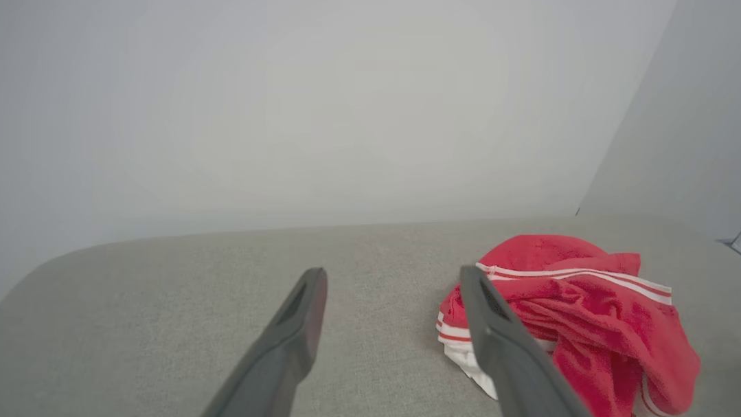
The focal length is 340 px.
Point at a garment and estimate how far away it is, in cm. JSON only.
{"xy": [599, 317], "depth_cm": 24.0}
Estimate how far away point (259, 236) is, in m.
0.458
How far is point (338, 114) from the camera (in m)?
0.551
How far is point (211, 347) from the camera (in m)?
0.300
